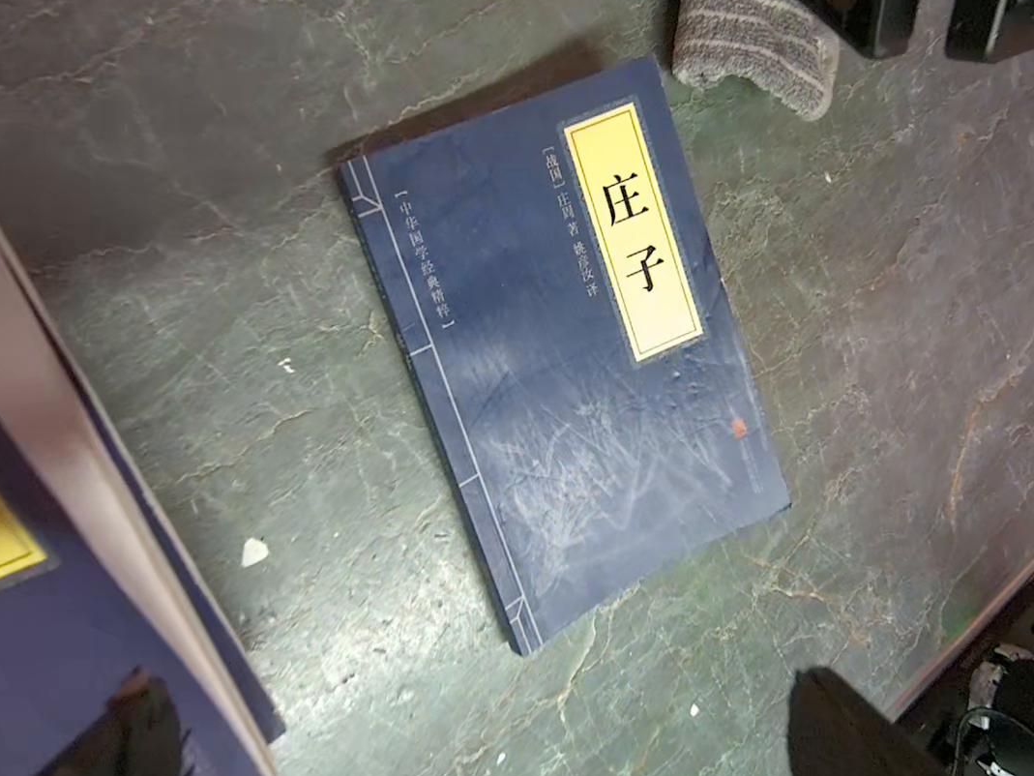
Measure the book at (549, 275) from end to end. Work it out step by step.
Real span ≈ 18.5 cm
Opposite edges: (494, 112), (651, 573)
Span in pixels = √((651 − 494)² + (573 − 112)²) = 487 px
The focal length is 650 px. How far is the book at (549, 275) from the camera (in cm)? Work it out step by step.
Distance = focal length × real span / span in pixels = 650 × 18.5 / 487 = 24.7 cm
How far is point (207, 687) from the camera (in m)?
0.153
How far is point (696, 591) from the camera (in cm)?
30.5
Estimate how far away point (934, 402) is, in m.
0.387
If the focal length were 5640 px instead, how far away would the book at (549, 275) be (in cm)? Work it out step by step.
Distance = focal length × real span / span in pixels = 5640 × 18.5 / 487 = 214.3 cm
